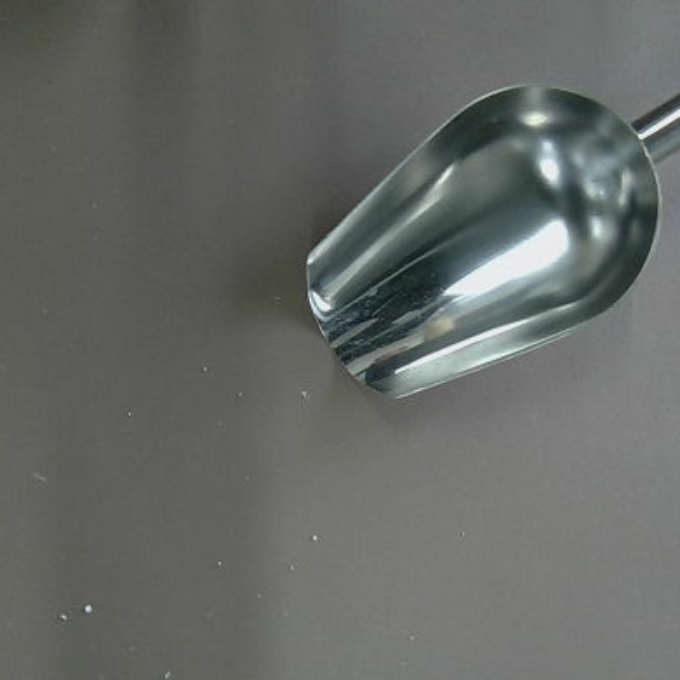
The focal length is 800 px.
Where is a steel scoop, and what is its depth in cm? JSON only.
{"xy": [477, 237], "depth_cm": 32.2}
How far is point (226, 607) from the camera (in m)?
0.35
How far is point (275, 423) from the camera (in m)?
0.35
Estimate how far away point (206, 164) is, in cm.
34.4
